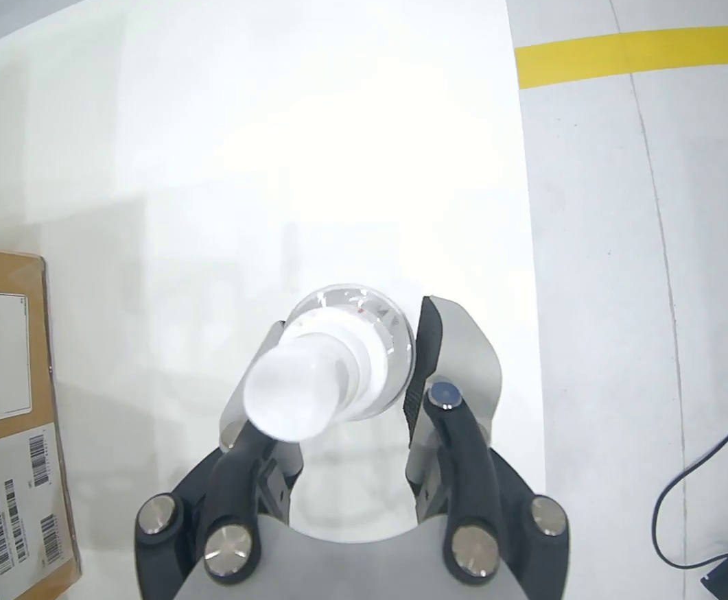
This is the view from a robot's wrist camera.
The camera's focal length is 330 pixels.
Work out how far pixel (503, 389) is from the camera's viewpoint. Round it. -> 18 cm
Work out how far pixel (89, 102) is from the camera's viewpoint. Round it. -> 21 cm
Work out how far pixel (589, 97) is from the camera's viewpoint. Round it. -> 68 cm
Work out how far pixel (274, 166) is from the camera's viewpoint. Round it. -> 20 cm
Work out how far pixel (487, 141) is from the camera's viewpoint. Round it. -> 18 cm
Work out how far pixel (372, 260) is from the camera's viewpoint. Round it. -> 19 cm
